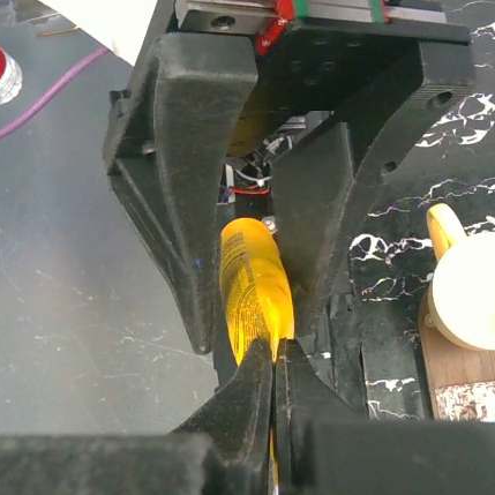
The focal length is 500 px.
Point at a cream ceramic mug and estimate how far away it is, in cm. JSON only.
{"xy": [492, 289], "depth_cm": 34.7}
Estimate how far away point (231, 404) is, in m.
0.09
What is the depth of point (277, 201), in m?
0.21
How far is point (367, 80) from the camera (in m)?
0.15
